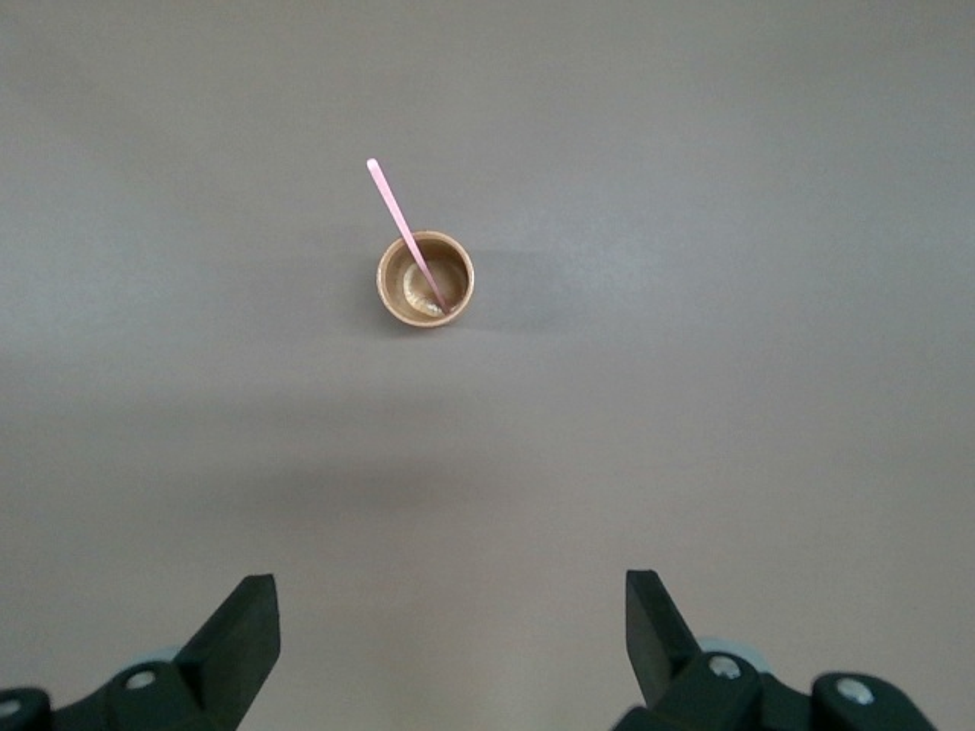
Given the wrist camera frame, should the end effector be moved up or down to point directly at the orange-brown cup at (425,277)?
Shift up.
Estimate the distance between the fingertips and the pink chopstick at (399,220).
35.1 cm, roughly.
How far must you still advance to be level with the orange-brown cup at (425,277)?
Looks like 39.4 cm.
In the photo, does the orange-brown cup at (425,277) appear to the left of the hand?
yep
